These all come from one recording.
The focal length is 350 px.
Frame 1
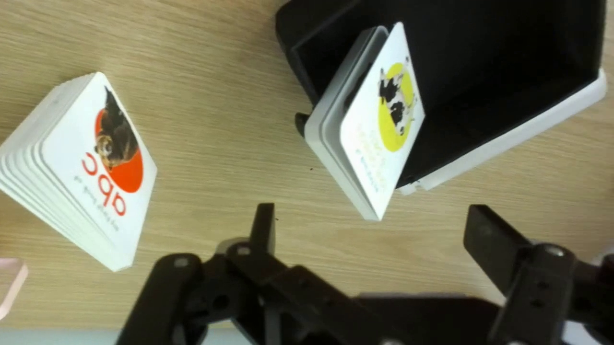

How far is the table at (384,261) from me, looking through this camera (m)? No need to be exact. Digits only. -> 0.43
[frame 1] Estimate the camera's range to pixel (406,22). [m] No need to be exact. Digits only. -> 0.25
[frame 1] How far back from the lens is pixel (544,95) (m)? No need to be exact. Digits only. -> 0.25
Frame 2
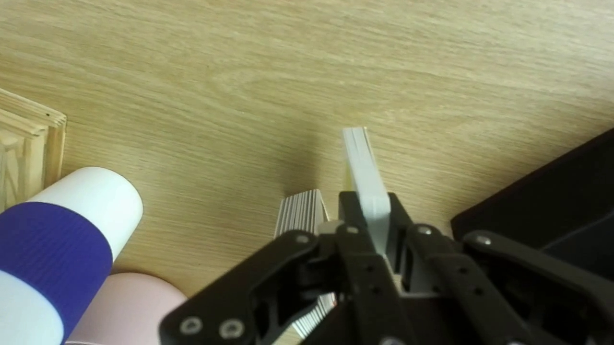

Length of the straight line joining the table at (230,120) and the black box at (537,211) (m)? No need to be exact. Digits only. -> 0.23
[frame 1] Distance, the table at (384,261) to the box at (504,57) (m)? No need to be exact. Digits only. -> 0.26
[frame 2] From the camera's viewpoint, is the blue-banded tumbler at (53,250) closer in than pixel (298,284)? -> nope
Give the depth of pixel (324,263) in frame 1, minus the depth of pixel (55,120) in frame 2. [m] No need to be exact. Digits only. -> 0.16
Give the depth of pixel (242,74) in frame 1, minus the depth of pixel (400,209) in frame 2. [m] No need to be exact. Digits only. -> 0.11
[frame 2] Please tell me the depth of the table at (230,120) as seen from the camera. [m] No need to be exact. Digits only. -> 0.26
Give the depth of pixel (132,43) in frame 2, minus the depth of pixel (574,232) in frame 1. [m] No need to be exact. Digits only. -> -0.22
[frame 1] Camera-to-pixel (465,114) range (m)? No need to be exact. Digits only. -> 0.28
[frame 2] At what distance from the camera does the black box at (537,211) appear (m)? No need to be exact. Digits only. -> 0.24
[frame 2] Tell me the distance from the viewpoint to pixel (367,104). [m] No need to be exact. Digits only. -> 0.25
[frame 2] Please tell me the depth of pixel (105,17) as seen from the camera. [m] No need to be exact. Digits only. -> 0.23
